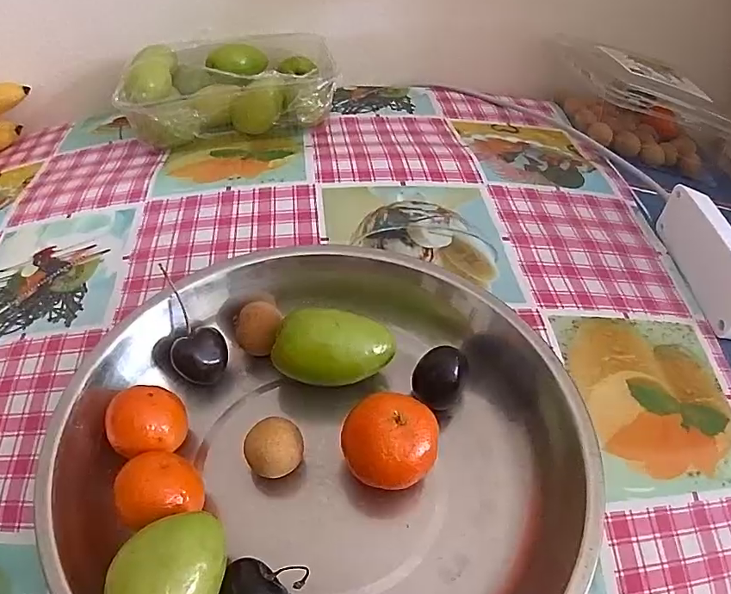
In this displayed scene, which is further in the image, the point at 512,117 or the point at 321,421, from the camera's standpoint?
the point at 512,117

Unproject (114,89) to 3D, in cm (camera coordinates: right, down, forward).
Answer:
(-24.7, -23.8, 49.0)

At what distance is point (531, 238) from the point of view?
34.8 centimetres

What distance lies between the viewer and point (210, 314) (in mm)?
265

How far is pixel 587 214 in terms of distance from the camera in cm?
37.7

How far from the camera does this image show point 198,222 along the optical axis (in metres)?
0.35

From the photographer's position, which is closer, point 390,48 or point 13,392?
point 13,392

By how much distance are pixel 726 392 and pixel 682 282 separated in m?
0.09

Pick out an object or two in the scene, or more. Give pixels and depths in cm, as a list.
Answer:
- steel bowl (566, 458): 20.6 cm

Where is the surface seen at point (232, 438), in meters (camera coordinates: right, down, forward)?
(-0.061, 0.064, 0.231)

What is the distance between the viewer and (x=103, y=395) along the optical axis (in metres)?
0.22

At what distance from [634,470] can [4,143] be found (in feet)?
2.02

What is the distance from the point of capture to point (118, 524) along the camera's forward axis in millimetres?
190

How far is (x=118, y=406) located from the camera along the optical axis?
20.9cm

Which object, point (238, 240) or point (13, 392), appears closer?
point (13, 392)

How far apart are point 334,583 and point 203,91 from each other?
0.41m

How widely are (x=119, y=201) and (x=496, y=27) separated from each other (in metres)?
0.40

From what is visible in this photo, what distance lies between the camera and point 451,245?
33.6 cm
